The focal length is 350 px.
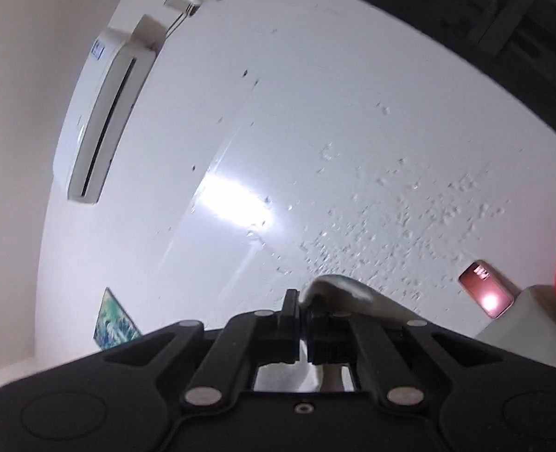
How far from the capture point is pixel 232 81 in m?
1.16

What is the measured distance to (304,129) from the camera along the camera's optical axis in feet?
3.38

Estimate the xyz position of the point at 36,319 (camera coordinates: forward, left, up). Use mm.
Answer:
(2547, 2254, -860)

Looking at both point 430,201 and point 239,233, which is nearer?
point 430,201

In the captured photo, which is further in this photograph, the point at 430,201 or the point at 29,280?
the point at 29,280

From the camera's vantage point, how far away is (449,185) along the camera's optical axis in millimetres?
818

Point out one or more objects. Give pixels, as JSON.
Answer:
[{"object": "dark window", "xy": [508, 11]}]

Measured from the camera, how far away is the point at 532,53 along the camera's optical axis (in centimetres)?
70.4

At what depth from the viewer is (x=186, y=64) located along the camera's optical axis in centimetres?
127.5

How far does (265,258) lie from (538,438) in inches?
44.14

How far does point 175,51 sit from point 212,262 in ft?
2.97

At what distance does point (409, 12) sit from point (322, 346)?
1131 millimetres

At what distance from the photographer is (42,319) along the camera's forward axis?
2.44 meters

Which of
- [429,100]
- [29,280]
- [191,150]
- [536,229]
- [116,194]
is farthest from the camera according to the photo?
[29,280]

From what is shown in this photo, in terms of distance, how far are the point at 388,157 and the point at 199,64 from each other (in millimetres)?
835

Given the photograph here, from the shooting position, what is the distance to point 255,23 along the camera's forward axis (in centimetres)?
108.6

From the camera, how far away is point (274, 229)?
44.19 inches

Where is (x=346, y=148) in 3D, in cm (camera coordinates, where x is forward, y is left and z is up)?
(96.5, -19.5, 22.2)
